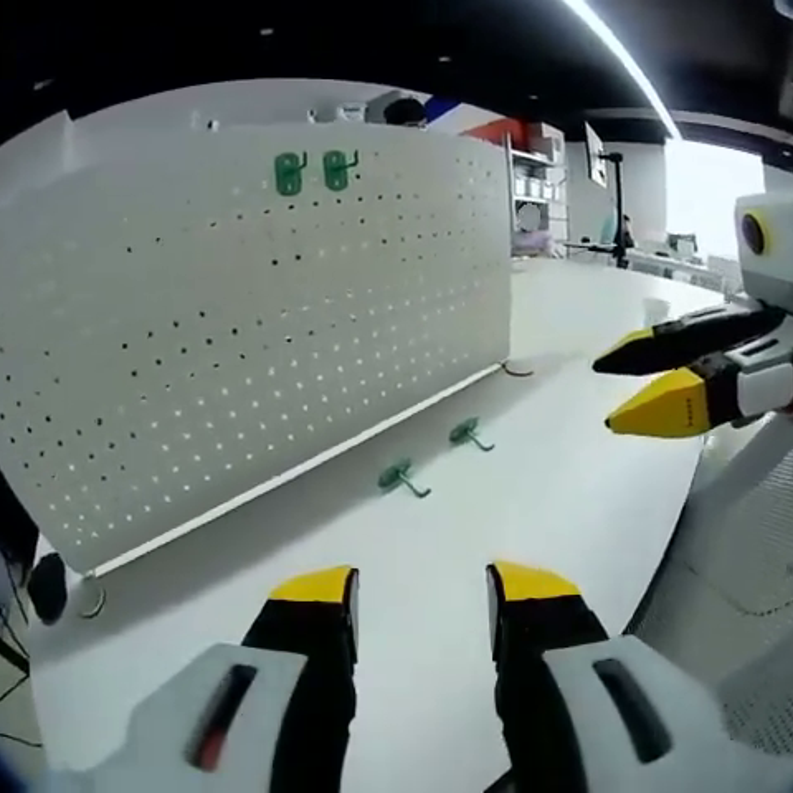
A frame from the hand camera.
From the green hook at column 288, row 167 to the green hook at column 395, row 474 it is 32.4 cm.
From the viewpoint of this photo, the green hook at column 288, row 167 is 25.3 cm away.
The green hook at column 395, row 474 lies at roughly 35.7 cm from the camera.
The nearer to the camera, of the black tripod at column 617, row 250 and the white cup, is the white cup.
